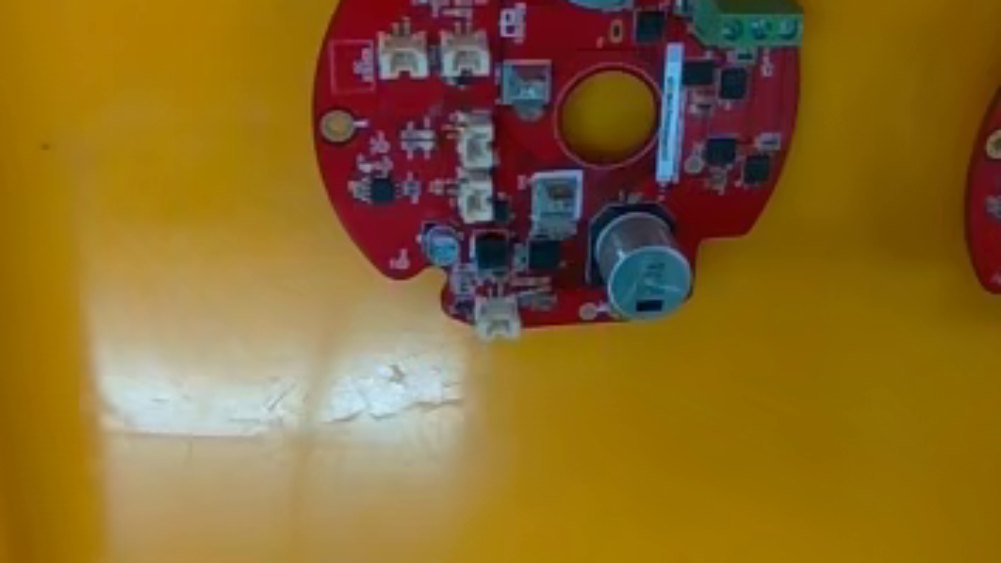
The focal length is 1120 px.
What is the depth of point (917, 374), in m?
0.247
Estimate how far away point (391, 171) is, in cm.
20.8
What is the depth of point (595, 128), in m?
0.214
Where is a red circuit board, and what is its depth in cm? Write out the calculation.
Pixel: (394, 168)
Endpoints: (316, 118), (791, 137)
Apparent size = sqrt((791 - 316)^2 + (137 - 118)^2) = 475 px
Physical size ≈ 9.1 cm
Distance from the camera = focal length * physical size / apparent size = 1120 * 9.1 / 475 = 21.5 cm
